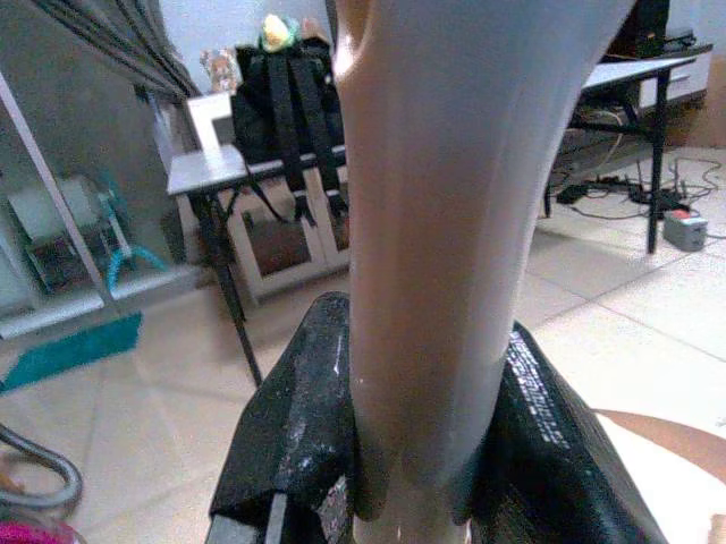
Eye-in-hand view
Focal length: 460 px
Prompt: distance from camera to the black backpack at pixel column 284, row 107?
Response: 36.9 inches

Prompt: Can you tell me whether point column 210, row 213 or point column 538, row 357 is closer to the camera?
Response: point column 538, row 357

Prompt: Report the point-to-point distance between point column 283, row 54 and the black backpack at pixel column 284, row 107.
Response: 4.0 inches

Prompt: Point column 247, row 159 further away than point column 557, row 394? Return a boolean.
Response: true

Prompt: Point column 538, row 179 and point column 283, row 54: how much farther off is the second one?
Response: 33.8 inches

Prompt: What's the range from the camera to point column 492, row 516?
Response: 2.5 inches

Prompt: Distance, point column 210, row 213 to point column 247, row 159?
Response: 6.0 inches

